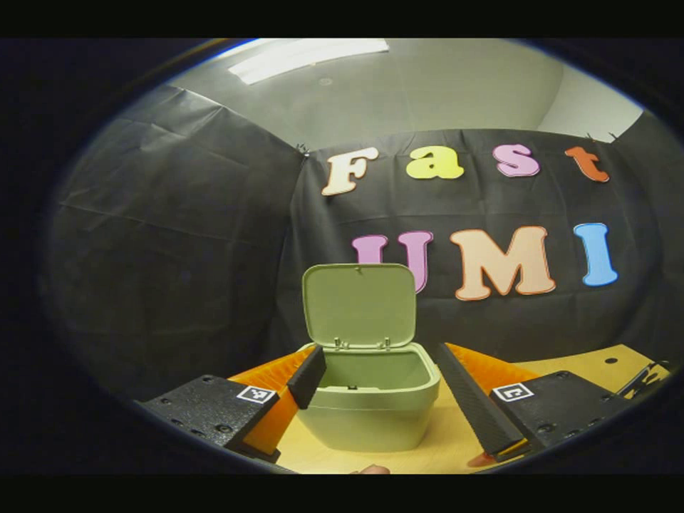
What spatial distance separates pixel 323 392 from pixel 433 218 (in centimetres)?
70.1

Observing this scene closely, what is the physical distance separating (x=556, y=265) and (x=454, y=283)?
0.367 meters

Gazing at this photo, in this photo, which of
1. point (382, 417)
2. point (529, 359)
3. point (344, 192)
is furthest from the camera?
point (344, 192)

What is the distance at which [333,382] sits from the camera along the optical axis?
395 millimetres

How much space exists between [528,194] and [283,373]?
0.868 metres

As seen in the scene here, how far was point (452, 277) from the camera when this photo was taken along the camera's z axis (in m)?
0.674

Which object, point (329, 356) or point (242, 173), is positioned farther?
point (242, 173)

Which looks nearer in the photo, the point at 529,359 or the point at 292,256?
the point at 529,359

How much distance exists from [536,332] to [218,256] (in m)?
1.143

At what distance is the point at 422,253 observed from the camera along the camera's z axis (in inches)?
28.53

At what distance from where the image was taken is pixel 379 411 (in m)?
0.199

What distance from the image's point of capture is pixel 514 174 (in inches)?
23.50

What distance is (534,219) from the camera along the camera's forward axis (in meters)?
0.532

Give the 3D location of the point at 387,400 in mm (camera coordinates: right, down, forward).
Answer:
(41, 181, 197)

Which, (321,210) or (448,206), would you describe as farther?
(321,210)

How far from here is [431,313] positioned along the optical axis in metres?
0.718

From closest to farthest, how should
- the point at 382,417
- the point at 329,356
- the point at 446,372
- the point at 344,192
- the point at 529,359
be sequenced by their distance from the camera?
1. the point at 446,372
2. the point at 382,417
3. the point at 329,356
4. the point at 529,359
5. the point at 344,192

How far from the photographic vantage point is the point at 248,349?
77.7cm

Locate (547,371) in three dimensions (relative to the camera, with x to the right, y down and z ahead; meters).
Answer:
(0.681, 0.467, 0.424)

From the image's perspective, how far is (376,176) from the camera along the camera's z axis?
87.9 centimetres

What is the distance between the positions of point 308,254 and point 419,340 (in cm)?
62.6

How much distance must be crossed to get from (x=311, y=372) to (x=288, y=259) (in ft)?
3.022

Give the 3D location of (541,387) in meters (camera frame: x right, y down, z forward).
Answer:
(0.075, 0.061, 0.047)
